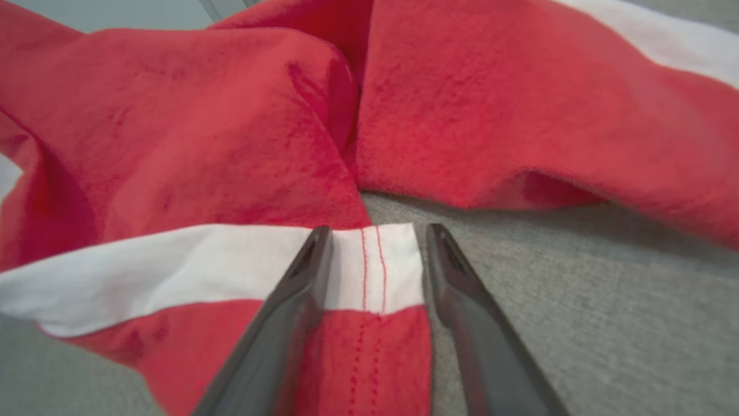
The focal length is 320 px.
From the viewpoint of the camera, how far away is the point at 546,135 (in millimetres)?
78

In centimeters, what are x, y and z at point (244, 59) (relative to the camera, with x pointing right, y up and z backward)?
(-4.4, 5.3, -11.2)

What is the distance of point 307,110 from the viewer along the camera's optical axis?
0.10 meters

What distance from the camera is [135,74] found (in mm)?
121

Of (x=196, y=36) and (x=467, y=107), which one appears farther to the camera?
(x=196, y=36)

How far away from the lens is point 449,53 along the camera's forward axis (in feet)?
0.30

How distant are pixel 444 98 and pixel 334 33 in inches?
1.99

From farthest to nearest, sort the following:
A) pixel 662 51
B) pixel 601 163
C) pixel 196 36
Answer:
1. pixel 196 36
2. pixel 662 51
3. pixel 601 163

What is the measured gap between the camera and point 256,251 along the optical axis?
10.4 cm

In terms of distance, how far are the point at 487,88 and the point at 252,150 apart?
0.07 metres

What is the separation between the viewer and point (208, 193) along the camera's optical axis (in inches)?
4.12

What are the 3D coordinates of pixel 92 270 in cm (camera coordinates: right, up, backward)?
(-8.6, -1.9, -9.5)

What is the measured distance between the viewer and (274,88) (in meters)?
0.10

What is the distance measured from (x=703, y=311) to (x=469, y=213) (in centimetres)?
6.1

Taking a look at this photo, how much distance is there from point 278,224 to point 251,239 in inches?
0.41

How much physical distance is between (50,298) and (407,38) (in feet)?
0.45

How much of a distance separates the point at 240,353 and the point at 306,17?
0.11m

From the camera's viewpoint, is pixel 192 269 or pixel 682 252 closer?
pixel 682 252

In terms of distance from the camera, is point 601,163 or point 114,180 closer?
point 601,163

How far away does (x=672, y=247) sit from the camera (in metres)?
0.08

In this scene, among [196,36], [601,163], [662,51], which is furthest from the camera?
[196,36]

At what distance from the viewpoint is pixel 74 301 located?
3.76 inches

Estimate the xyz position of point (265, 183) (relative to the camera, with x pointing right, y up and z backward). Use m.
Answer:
(-0.035, 0.008, -0.106)
